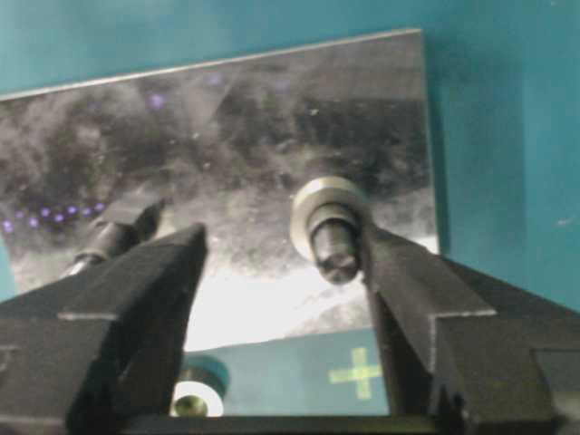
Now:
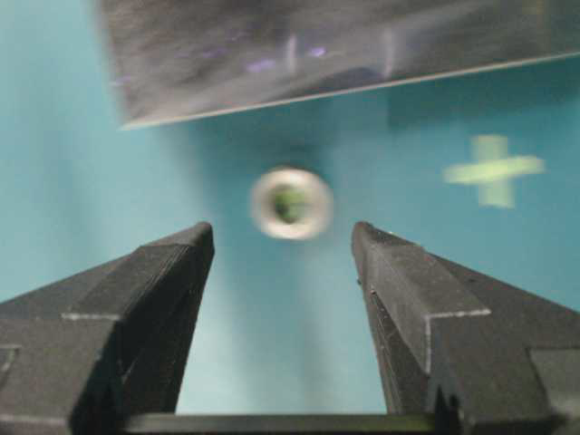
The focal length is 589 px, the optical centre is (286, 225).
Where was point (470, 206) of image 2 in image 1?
[337, 395]
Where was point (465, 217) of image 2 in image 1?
[333, 403]
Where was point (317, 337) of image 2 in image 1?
out of view
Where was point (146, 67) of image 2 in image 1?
hidden
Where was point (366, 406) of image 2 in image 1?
out of view
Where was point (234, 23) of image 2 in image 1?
hidden
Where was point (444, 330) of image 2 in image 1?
on the gripper
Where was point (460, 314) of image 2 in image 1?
on the gripper
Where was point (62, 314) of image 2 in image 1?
on the gripper
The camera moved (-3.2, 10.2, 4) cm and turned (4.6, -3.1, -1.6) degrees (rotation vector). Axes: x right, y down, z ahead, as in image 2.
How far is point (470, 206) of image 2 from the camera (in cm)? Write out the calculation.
In image 1: (337, 395)
Lens distortion: small
Corrected for the turn = (337, 395) rotated by (-4.6, 3.1, 1.6) degrees = (366, 451)
Parallax in y = 451 - 206 = 245 px
Pixels from centre = 451 - 225 = 226 px
Depth = (focal length * move down - pixels from centre * move ahead) / parallax = (589 * 10.2 - 226 * 4) / 245 = (6007.8 - 904) / 245 = 5103.8 / 245 = 20.8 cm
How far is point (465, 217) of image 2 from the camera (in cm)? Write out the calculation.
In image 1: (333, 403)
Lens distortion: small
Corrected for the turn = (333, 403) rotated by (-4.6, 3.1, 1.6) degrees = (361, 459)
Parallax in y = 459 - 217 = 242 px
Pixels from centre = 459 - 225 = 234 px
Depth = (focal length * move down - pixels from centre * move ahead) / parallax = (589 * 10.2 - 234 * 4) / 242 = (6007.8 - 936) / 242 = 5071.8 / 242 = 21.0 cm
